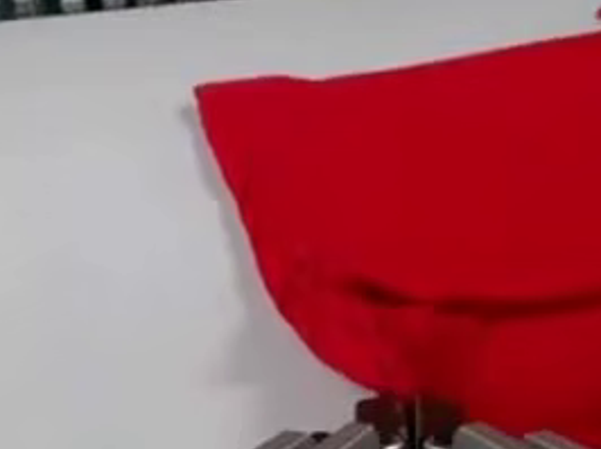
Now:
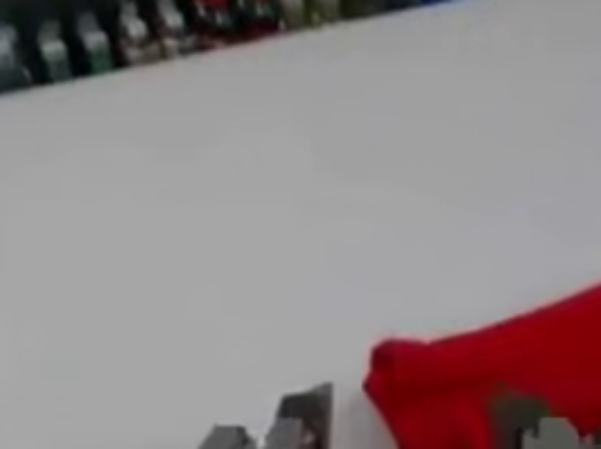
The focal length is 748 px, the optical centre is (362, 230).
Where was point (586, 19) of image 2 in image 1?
[530, 6]
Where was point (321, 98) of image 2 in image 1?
[263, 50]
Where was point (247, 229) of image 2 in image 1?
[158, 151]
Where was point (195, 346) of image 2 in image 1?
[79, 237]
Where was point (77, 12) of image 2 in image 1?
out of view
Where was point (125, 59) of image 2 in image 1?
hidden
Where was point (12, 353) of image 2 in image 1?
out of view
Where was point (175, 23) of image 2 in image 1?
out of view
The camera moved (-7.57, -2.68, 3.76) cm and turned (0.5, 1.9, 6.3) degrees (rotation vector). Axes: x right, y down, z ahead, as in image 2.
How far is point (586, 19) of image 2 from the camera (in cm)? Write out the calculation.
In image 1: (530, 6)
Lens distortion: small
Corrected for the turn = (530, 6) rotated by (-0.5, -1.9, -6.3) degrees = (479, -1)
Shift in x = 479 - 586 = -107 px
Pixels from centre = 479 - 362 = 117 px
Depth = (focal length * move right - pixels from centre * move ahead) / shift = (748 * (-7.57) - 117 * 3.76) / (-107) = (-5662.36 - 439.92) / (-107) = -6102.28 / (-107) = 57.0 cm
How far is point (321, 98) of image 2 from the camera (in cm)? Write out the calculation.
In image 1: (263, 50)
Lens distortion: small
Corrected for the turn = (263, 50) rotated by (-0.5, -1.9, -6.3) degrees = (219, 69)
Shift in x = 219 - 321 = -102 px
Pixels from centre = 219 - 362 = -143 px
Depth = (focal length * move right - pixels from centre * move ahead) / shift = (748 * (-7.57) - (-143) * 3.76) / (-102) = (-5662.36 - (-537.68)) / (-102) = -5124.68 / (-102) = 50.2 cm
